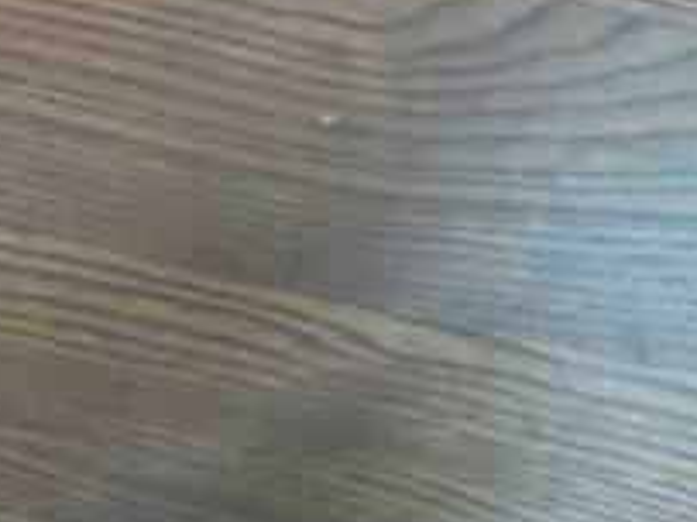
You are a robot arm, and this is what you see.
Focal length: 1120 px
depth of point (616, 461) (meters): 0.38
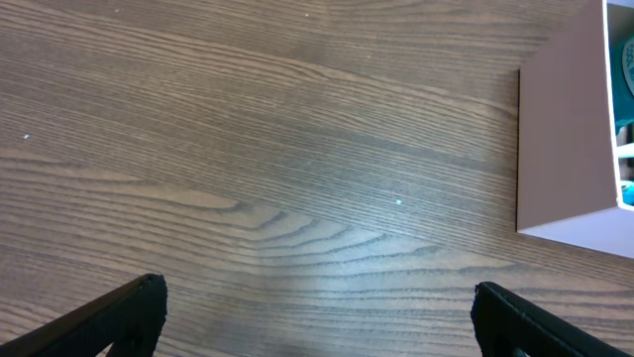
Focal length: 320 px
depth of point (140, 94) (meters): 0.32
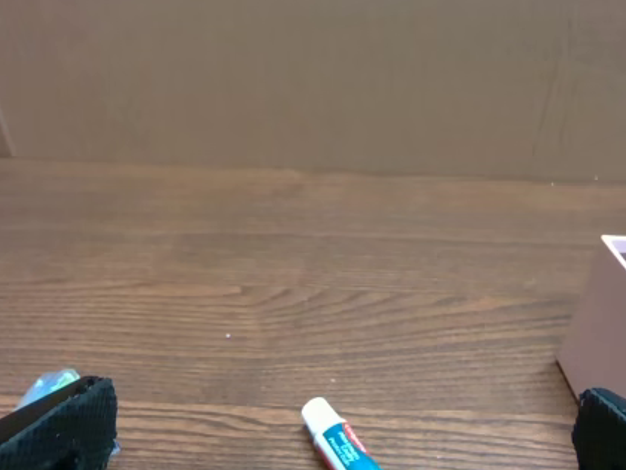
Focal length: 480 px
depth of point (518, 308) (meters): 0.38
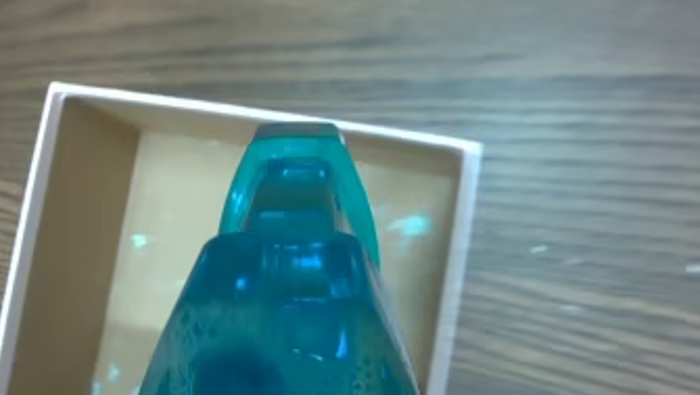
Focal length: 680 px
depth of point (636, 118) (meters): 0.37
